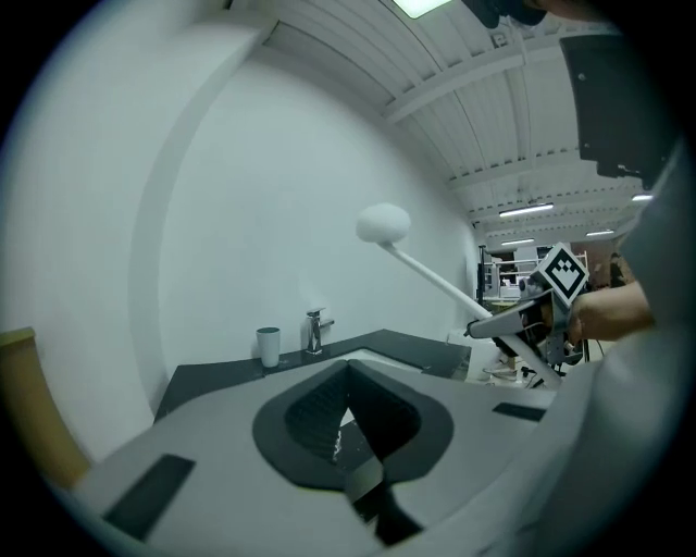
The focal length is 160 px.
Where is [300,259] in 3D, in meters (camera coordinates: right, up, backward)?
(-0.229, 0.092, -0.766)

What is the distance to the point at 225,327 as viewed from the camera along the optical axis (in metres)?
0.546

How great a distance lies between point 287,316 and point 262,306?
0.404 feet

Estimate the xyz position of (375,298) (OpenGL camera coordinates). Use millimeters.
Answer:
(183, -135, -1086)

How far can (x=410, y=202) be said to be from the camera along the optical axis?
1.474m

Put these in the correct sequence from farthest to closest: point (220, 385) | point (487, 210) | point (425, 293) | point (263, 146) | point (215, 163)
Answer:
point (487, 210), point (425, 293), point (263, 146), point (215, 163), point (220, 385)

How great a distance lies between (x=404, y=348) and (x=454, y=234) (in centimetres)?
235.0

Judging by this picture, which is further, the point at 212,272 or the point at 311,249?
the point at 311,249

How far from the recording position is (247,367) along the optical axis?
0.537 meters

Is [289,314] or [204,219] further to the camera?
[289,314]

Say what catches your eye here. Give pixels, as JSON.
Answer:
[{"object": "brush", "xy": [383, 223]}]

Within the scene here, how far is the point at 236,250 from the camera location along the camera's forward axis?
582 millimetres

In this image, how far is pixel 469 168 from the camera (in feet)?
7.038

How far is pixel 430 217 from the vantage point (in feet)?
5.720

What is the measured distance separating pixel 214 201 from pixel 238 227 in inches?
5.87

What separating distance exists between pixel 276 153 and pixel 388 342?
1.166 meters

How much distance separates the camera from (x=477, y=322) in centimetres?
20.4

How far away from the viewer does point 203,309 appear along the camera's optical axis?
49.4 centimetres
